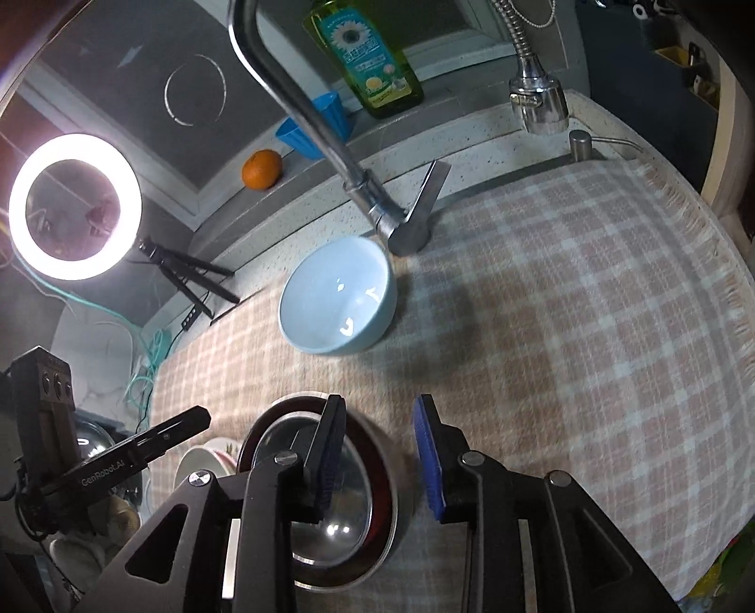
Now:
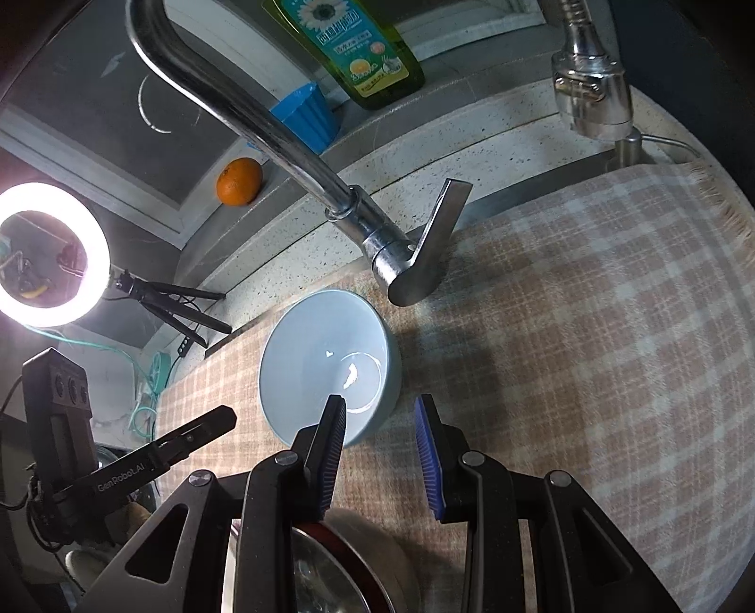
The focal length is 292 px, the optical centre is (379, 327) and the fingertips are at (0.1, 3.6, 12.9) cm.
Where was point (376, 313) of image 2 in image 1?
[383, 253]
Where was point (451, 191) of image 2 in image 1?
[437, 166]
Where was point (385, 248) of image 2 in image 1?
[386, 213]
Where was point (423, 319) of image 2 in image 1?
[413, 268]
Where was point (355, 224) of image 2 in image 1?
[365, 196]
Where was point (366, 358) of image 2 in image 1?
[369, 288]
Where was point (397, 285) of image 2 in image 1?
[395, 238]
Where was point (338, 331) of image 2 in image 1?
[348, 269]
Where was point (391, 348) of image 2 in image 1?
[391, 281]
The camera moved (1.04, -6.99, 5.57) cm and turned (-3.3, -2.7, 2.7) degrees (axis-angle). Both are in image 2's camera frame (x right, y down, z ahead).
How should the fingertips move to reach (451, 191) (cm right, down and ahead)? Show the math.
Same point in image 1: (437, 166)
Lens distortion: too large to triangulate
Estimated depth ≈ 14.5 cm
Right of the camera ≈ 4.0 cm
Down from the camera ≈ -7.5 cm
From the fingertips = (right, down, depth) − fingertips = (4.0, -7.5, 14.5) − (0.1, 3.6, 12.9) = (3.9, -11.1, 1.6) cm
If I closed now, would that point be between the fingertips? no
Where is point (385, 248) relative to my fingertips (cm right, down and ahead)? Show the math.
Same point in image 1: (386, 213)
Lens distortion: too large to triangulate
Estimated depth ≈ 20.5 cm
Right of the camera ≈ 0.4 cm
Down from the camera ≈ -5.7 cm
From the fingertips = (right, down, depth) − fingertips = (0.4, -5.7, 20.5) − (0.1, 3.6, 12.9) = (0.3, -9.3, 7.6) cm
If I closed now, would that point be between the fingertips? no
